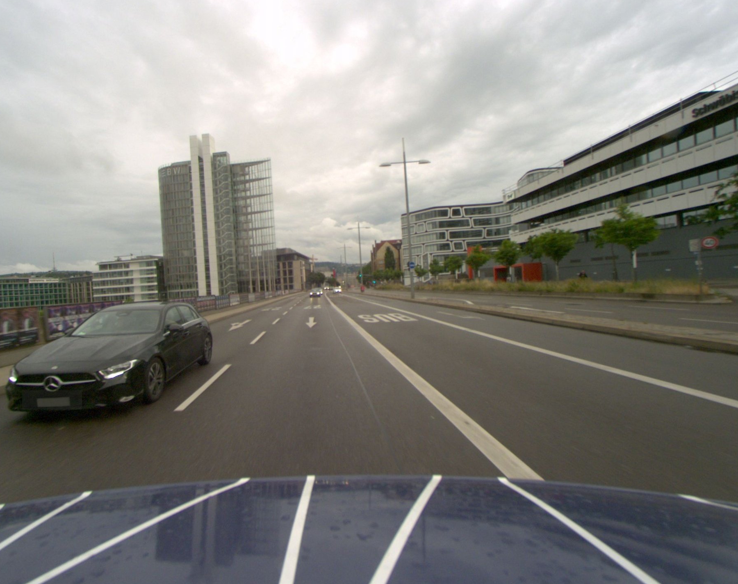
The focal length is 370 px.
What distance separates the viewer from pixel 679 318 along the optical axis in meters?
14.3

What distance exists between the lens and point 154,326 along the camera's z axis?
6.17 meters

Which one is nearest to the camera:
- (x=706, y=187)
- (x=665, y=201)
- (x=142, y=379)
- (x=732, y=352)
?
(x=142, y=379)

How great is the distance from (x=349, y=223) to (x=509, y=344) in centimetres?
6395

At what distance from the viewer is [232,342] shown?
37.7 feet

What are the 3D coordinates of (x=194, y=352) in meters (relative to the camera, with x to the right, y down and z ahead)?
(-3.47, 1.19, 6.86)

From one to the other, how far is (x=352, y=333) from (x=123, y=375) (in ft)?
25.8

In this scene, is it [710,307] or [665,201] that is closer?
[710,307]

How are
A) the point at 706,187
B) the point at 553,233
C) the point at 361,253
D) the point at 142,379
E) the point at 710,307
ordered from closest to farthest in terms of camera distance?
the point at 142,379 < the point at 710,307 < the point at 553,233 < the point at 706,187 < the point at 361,253

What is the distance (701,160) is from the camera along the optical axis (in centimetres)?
4258

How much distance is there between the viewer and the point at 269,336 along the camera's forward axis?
12.7 m

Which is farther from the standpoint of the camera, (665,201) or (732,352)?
(665,201)

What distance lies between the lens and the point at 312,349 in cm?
888

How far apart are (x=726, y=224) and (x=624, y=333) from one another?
1455 inches

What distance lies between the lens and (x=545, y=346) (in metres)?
8.99

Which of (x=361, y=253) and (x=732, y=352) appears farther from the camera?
(x=361, y=253)

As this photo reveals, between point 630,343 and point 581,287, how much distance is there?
23695 millimetres

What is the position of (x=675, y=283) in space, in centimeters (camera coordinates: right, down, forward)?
(1761, -51, 2521)

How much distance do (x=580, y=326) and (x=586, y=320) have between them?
282mm

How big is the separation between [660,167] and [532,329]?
1826 inches

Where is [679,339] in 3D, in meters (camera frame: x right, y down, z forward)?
(6.49, 1.01, 9.19)

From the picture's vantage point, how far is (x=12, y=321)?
7099 millimetres

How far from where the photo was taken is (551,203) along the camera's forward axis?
66032 millimetres
